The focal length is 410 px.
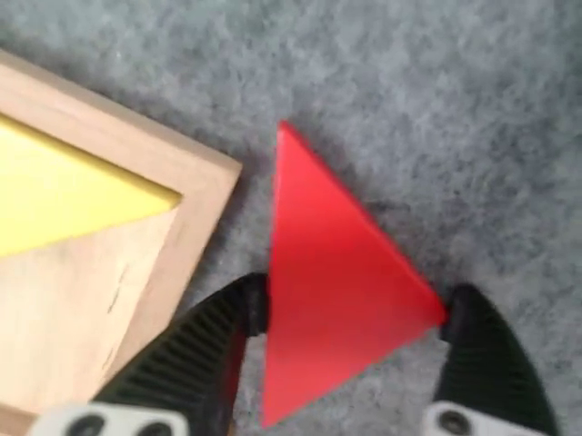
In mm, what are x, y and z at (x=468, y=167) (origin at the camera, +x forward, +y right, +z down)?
(104, 46, -11)

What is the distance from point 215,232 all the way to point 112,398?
0.155 ft

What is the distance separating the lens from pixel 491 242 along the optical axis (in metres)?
0.11

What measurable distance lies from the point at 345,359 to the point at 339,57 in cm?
8.5

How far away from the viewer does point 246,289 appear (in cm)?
11.3

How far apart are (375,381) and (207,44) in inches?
4.36

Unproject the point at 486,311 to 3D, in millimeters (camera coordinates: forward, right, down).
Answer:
(105, 51, 25)

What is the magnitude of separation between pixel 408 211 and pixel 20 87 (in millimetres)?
96

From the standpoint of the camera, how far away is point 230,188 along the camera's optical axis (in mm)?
100

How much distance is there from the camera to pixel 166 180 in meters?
0.10

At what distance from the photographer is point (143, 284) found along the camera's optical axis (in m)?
0.12

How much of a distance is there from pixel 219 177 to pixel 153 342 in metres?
0.04

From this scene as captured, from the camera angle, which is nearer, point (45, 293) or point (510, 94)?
point (510, 94)

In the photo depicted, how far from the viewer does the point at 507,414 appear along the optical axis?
0.247ft

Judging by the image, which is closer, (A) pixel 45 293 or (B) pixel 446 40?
(B) pixel 446 40

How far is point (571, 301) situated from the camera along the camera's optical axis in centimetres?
12.0

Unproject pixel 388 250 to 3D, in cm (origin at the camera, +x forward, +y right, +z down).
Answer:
(10.9, 2.7, 1.0)

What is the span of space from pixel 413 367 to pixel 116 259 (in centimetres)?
9.5

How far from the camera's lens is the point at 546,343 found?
5.00 inches

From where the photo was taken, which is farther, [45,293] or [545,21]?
[45,293]

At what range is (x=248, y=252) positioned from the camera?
0.374ft
